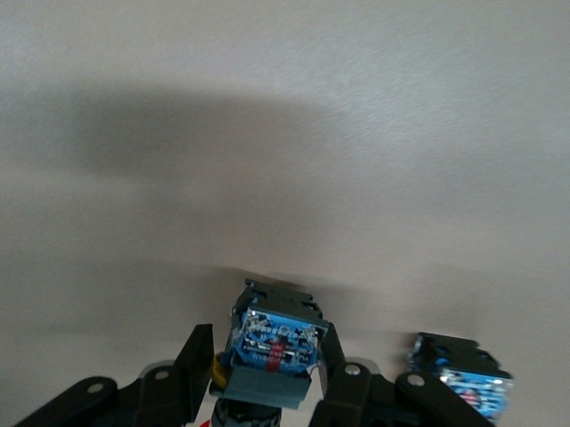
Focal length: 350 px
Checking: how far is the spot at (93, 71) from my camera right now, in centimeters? The spot at (93, 71) has a depth from the camera of 13.1 centimeters.
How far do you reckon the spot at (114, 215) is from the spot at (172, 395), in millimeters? Between the spot at (114, 215) and the spot at (172, 395), the distance is 82 millimeters.
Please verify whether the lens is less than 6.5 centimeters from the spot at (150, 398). No.
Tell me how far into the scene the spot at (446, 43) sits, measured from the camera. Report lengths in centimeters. Measured from the camera, the spot at (446, 43) is 13.5 centimeters away.
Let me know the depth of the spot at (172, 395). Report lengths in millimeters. The range from the camera to the spot at (172, 395) is 100 millimeters.
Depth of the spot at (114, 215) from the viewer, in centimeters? The spot at (114, 215) sits 14.7 centimeters from the camera.
